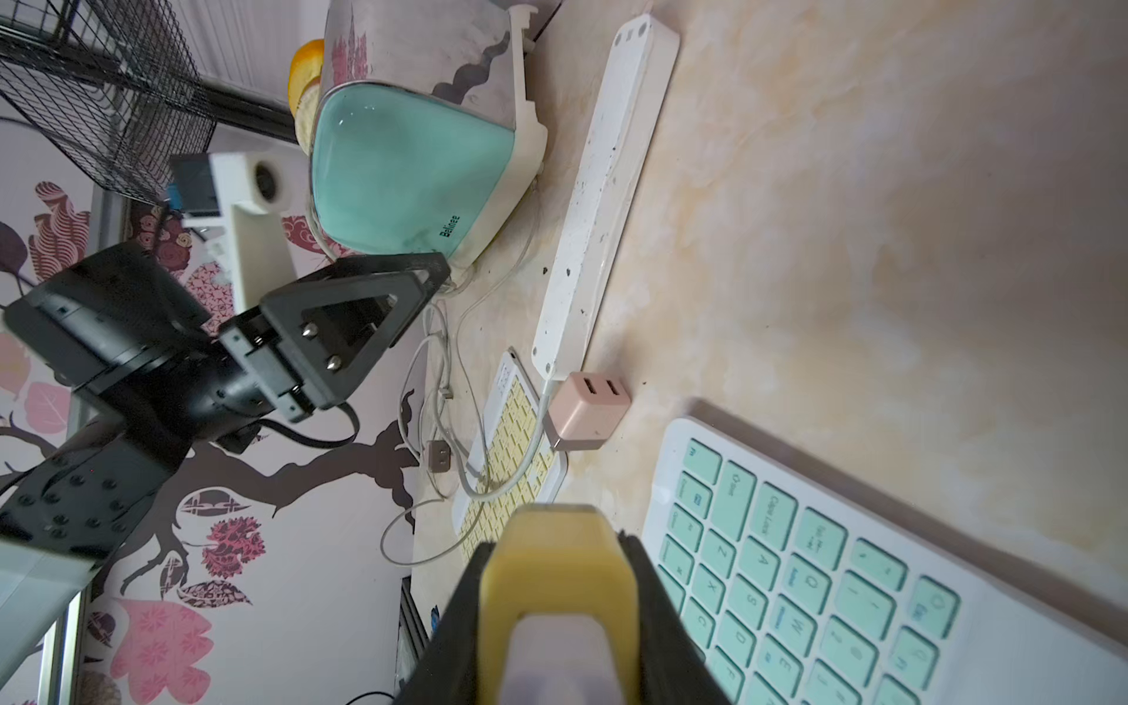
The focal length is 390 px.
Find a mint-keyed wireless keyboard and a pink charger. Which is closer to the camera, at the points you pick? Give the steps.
Mint-keyed wireless keyboard: at (824, 608), depth: about 14.6 cm
Pink charger: at (589, 405), depth: about 23.7 cm
Compare the depths: 14.6 < 23.7
Closer to the camera: mint-keyed wireless keyboard
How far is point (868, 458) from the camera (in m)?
0.14
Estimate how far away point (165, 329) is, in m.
0.25
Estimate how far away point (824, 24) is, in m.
0.17
